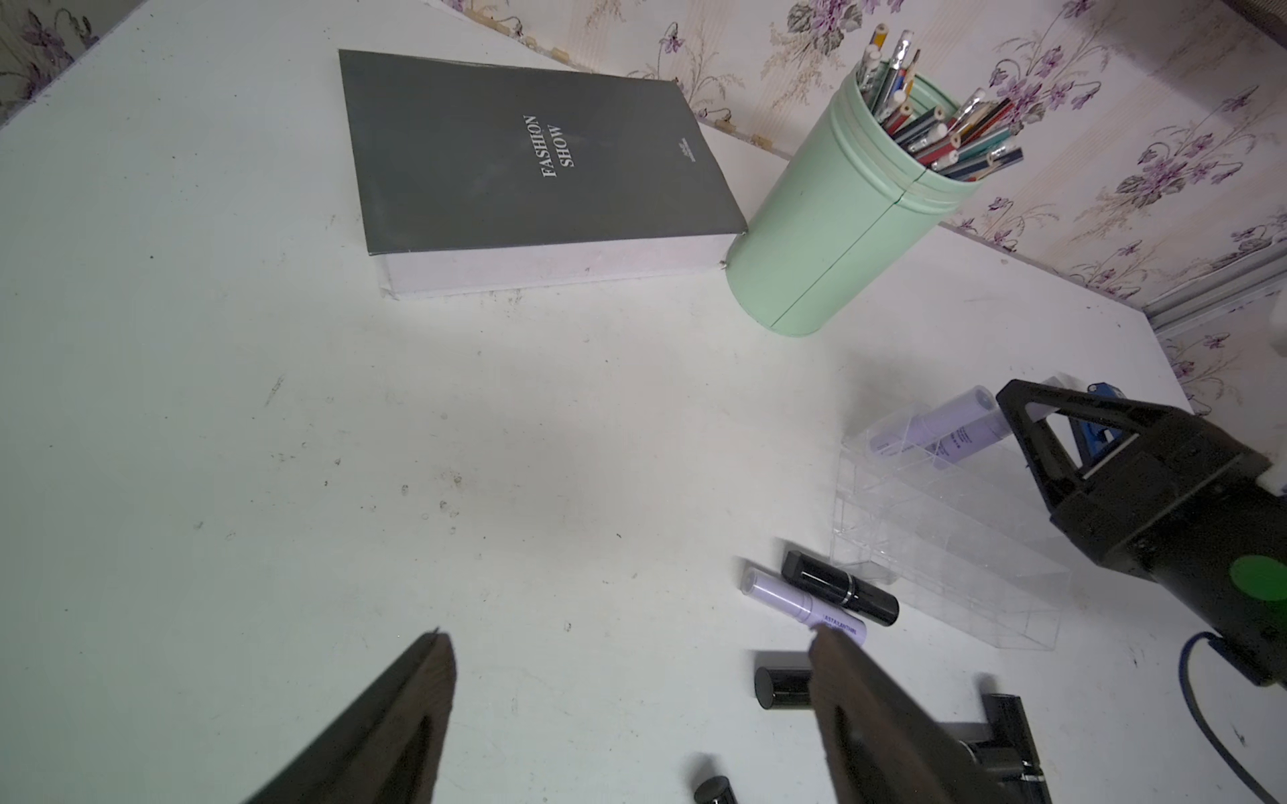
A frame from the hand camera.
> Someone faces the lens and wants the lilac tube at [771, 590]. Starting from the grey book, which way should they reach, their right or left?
left
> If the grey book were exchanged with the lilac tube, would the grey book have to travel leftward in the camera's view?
no
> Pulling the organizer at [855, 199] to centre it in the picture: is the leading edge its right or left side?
left
